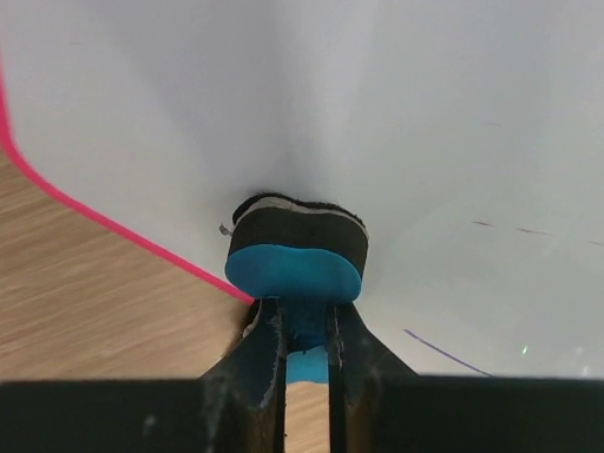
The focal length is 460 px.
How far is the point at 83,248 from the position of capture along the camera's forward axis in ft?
0.651

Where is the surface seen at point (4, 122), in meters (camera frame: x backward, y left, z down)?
(-0.184, 0.115, -0.040)

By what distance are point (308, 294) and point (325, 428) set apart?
13.5cm

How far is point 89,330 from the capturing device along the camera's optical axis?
208 mm

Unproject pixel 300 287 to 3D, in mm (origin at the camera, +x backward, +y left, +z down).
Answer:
(-123, 0, 16)

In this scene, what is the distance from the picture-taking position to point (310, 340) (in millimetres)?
127

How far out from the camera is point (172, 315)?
20.8 cm

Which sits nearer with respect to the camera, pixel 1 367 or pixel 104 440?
pixel 104 440

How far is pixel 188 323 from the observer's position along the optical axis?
8.27 inches

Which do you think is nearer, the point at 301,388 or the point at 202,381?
the point at 202,381

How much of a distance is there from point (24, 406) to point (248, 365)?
0.053m

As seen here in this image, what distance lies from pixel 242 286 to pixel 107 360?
12.1 cm

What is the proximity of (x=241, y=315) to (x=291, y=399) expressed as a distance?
0.437 feet

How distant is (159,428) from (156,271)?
0.179 metres

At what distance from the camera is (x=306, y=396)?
22.3 cm

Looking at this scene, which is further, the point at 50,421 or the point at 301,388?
the point at 301,388

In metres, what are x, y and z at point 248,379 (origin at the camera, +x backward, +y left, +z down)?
(-0.078, 0.009, 0.026)

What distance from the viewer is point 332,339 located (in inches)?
3.96

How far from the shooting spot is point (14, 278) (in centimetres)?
20.0

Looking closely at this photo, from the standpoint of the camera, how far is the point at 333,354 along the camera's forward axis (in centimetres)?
9.1
